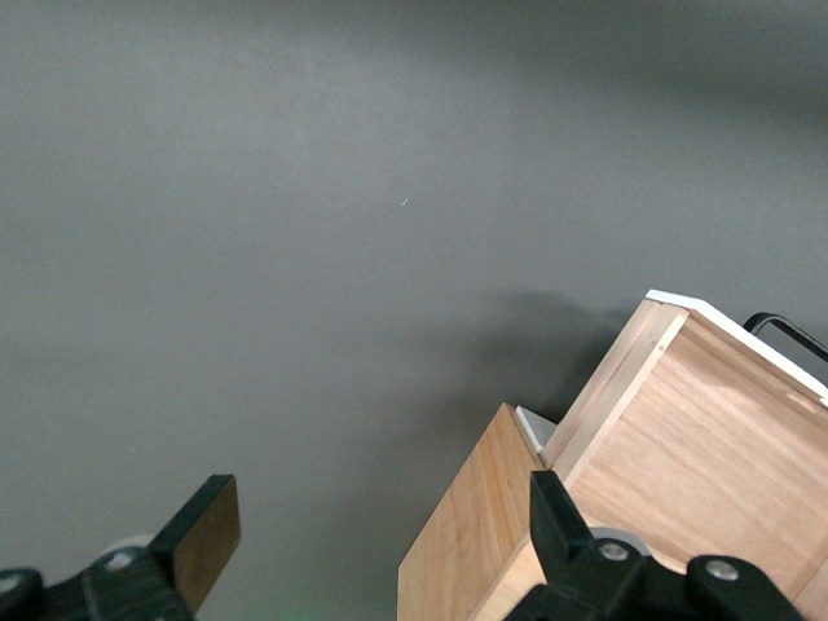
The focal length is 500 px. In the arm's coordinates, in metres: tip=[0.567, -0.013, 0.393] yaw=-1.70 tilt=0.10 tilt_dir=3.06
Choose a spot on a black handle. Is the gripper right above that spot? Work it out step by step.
Black handle: pixel (760, 320)
Going straight down, the gripper lands at: (407, 305)
Offset right in the picture ≈ 0.303 m
Offset up in the picture ≈ 0.004 m
Picture right, in the arm's axes = (cos(yaw), sin(yaw)) = (cos(-1.70), sin(-1.70)) = (-0.129, -0.992)
Picture up, in the arm's axes = (-sin(yaw), cos(yaw)) = (0.992, -0.129)
Move = offset right × picture right + offset up × picture up = 0.303 × (-0.129, -0.992) + 0.004 × (0.992, -0.129) = (-0.035, -0.301) m
Target = tip + move = (0.567, -0.013) + (-0.035, -0.301) = (0.532, -0.314) m
Length of the move = √((-0.035)² + (-0.301)²) = 0.303 m
Lined up (within 0.02 m)? 0.303 ≥ 0.02, so no
